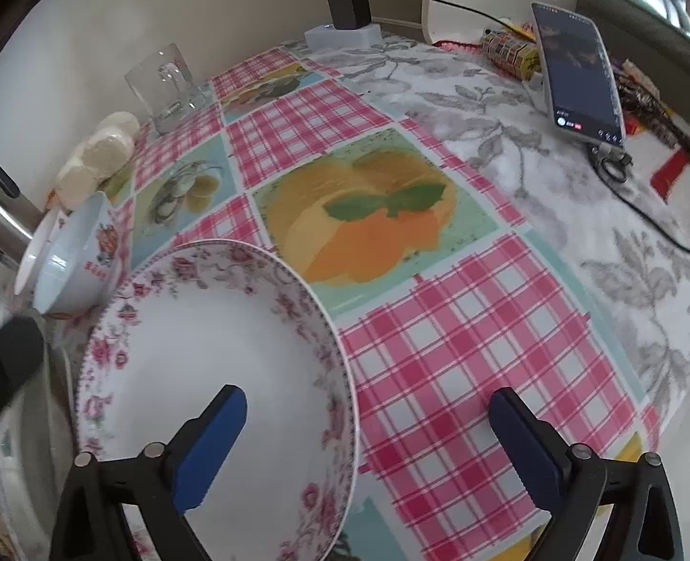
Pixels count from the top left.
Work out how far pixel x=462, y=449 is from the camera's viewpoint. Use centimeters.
Maybe 9.8 cm.

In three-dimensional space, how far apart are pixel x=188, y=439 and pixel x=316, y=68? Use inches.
My estimate is 15.0 in.

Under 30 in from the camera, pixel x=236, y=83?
yep

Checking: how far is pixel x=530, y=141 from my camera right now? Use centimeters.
I'd estimate 17.1 cm.

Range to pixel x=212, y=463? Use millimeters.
Approximately 74 mm.

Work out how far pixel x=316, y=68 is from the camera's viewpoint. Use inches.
Estimated at 11.6 in.

